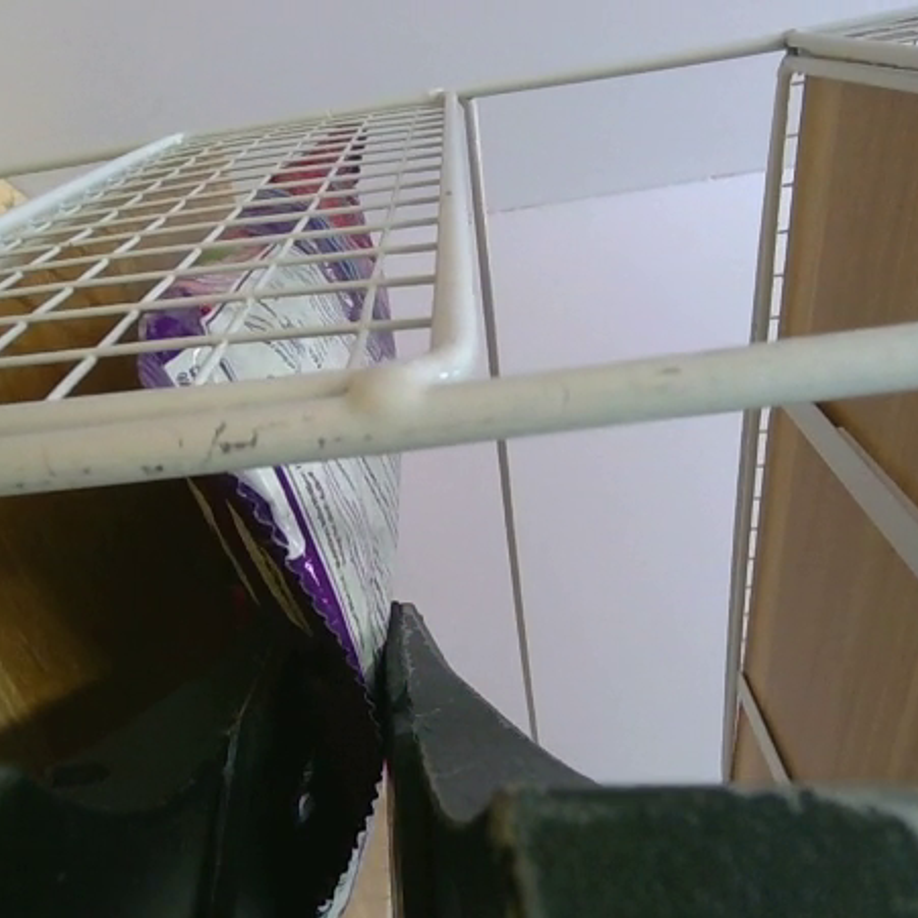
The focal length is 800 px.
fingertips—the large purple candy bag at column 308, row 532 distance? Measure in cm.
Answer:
5.0cm.
